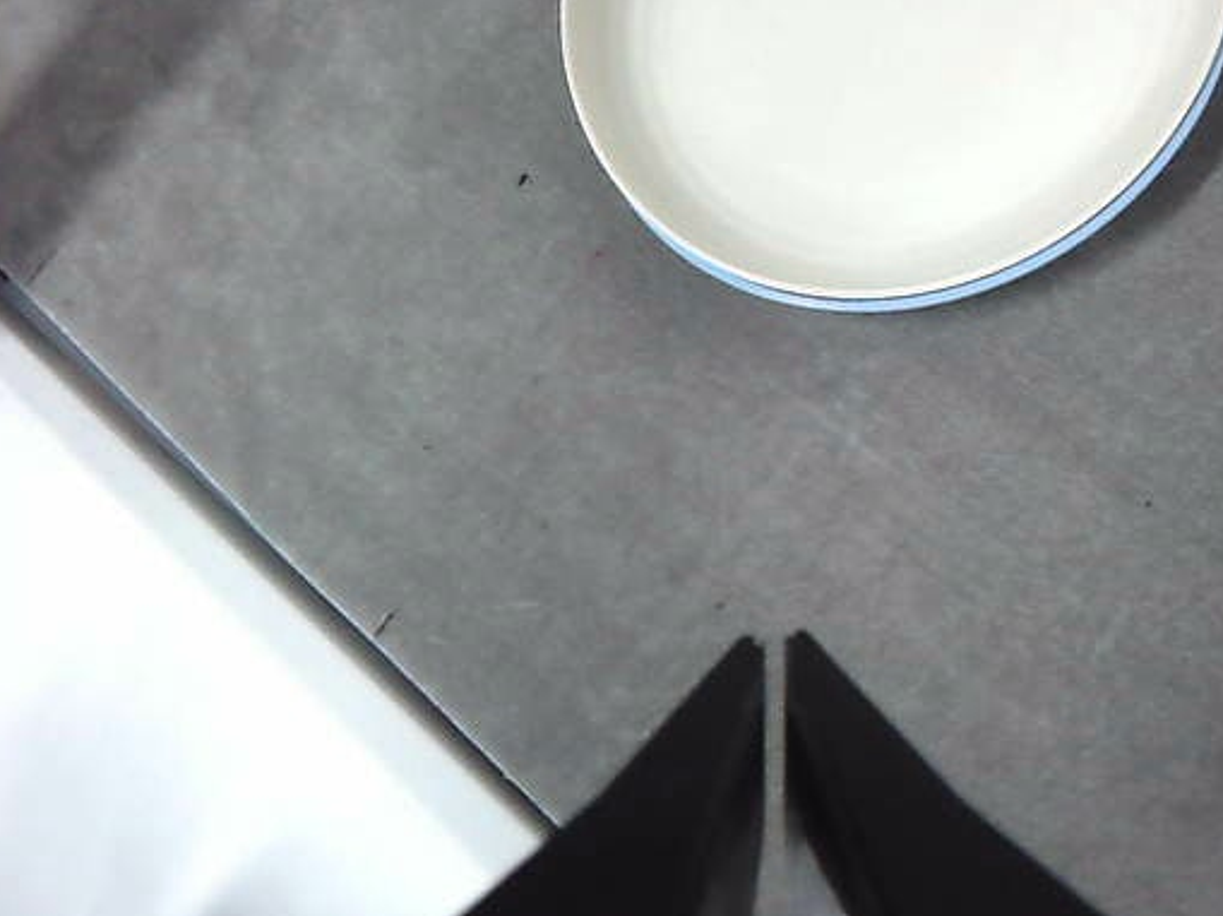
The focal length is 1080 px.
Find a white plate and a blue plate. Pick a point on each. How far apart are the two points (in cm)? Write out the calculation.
White plate: pixel (907, 54), depth ≈ 34.7 cm
Blue plate: pixel (943, 296), depth ≈ 31.2 cm
Gap in the image plane ≈ 8.2 cm
Depth gap = 34.7 − 31.2 = 3.5 cm
Straight-line distance = √(gap in the image plane² + depth gap²) = √(8.2² + 3.5²) = 8.9 cm
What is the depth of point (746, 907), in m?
0.104
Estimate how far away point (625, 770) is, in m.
0.090
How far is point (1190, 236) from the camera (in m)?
0.315
